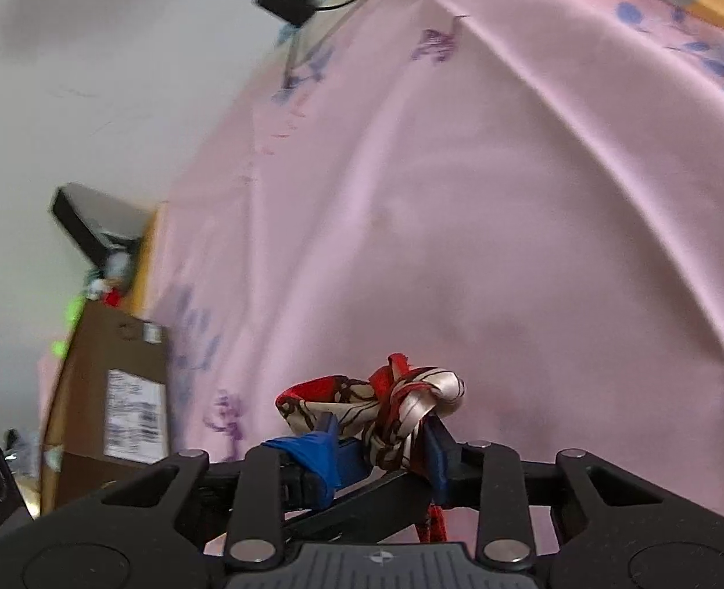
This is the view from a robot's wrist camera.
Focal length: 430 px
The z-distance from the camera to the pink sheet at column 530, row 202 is 17.6 centimeters.
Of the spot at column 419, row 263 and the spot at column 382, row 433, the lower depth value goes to the spot at column 382, row 433.
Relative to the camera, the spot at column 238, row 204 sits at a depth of 43.1 centimeters.
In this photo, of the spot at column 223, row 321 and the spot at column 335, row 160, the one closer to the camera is the spot at column 335, row 160.
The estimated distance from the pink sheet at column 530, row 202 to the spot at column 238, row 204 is 32.9 centimeters.
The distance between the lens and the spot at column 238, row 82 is 59.0 centimeters.
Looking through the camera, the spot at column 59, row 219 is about 64.5 centimeters away.
